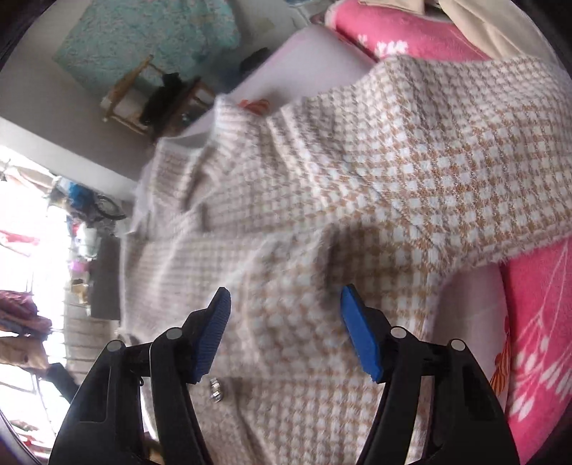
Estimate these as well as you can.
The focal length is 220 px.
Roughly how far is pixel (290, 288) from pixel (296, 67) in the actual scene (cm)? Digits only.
31.4
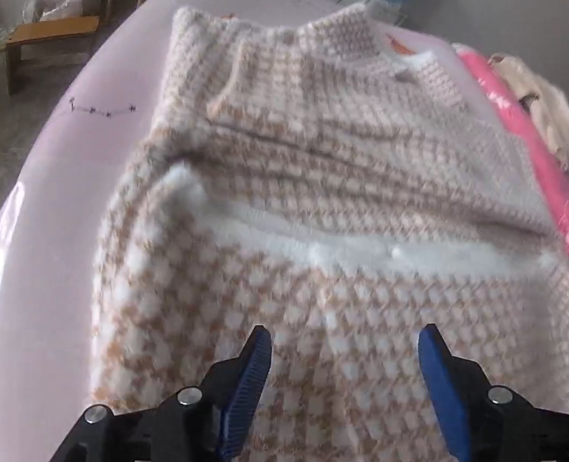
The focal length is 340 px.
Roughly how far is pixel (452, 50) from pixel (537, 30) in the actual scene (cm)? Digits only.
214.9
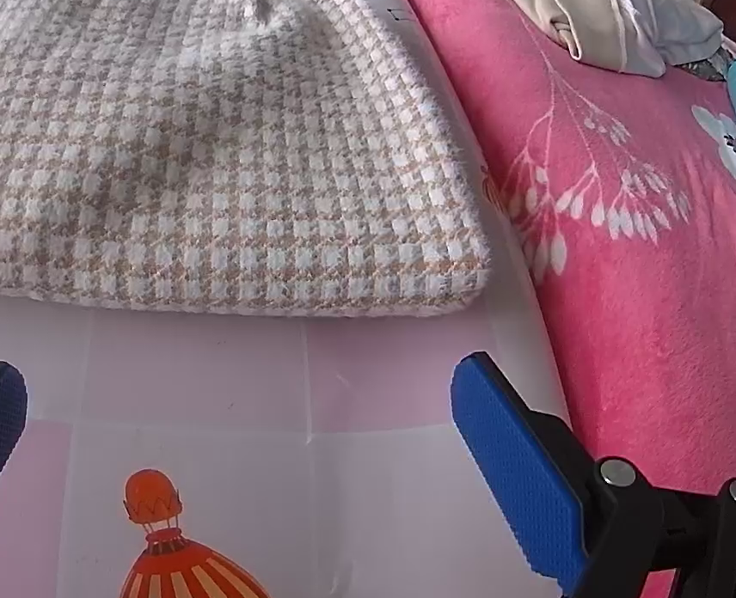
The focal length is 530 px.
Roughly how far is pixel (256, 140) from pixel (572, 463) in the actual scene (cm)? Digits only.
21.6
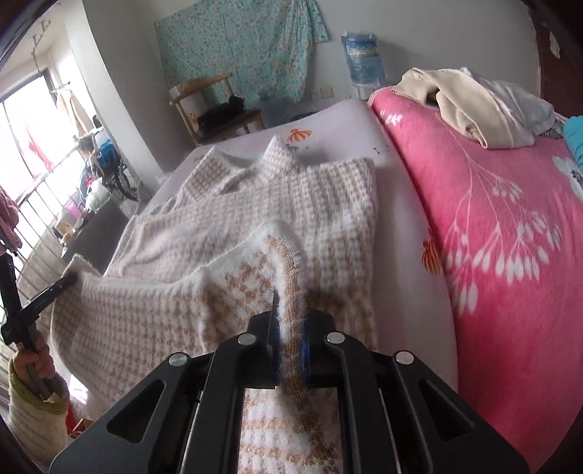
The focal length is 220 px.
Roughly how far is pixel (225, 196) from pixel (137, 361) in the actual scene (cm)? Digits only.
24.8
